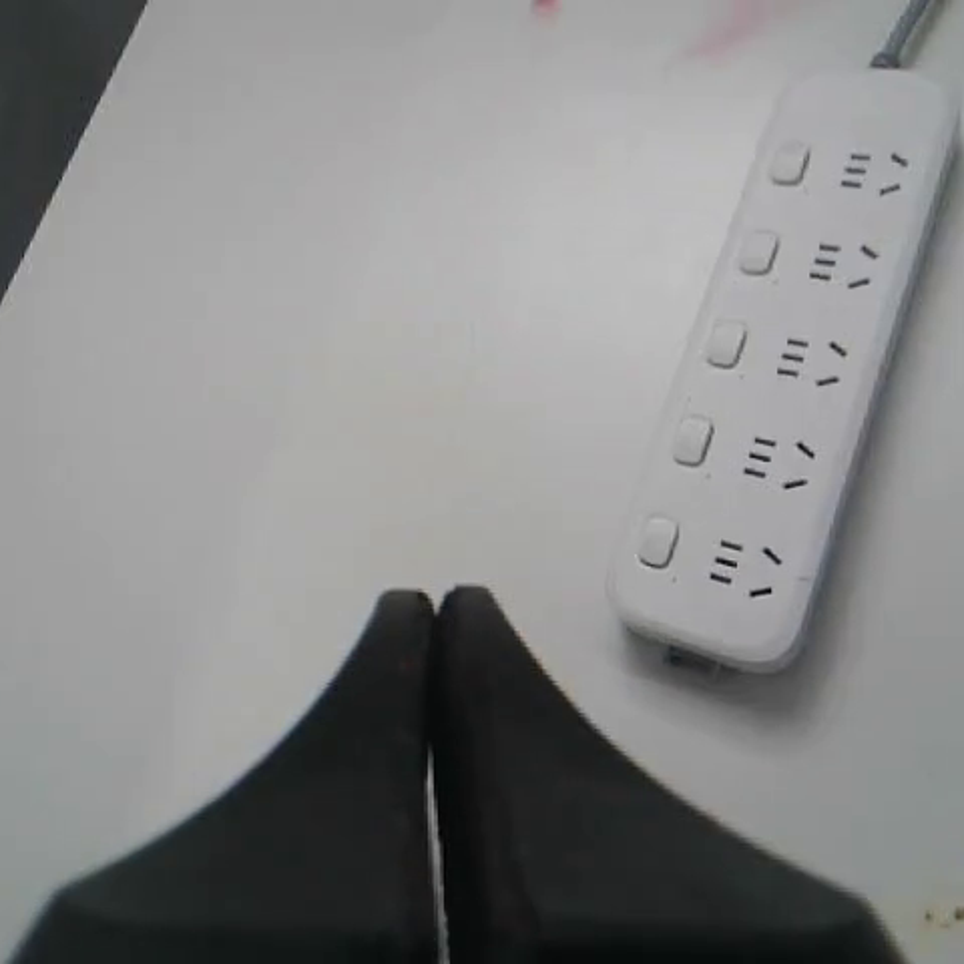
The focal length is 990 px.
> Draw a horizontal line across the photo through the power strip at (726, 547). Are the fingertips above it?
no
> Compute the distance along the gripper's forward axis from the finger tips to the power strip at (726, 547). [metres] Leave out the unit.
0.225
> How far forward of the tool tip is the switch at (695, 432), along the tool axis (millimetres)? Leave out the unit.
258
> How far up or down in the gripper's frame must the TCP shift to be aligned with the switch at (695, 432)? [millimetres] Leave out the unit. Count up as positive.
-61
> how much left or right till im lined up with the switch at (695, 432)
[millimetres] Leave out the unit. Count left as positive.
-101
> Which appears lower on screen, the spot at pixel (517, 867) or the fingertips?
the spot at pixel (517, 867)
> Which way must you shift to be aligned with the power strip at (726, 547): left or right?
right
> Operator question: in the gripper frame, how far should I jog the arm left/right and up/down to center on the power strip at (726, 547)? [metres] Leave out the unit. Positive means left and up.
[-0.107, -0.093]
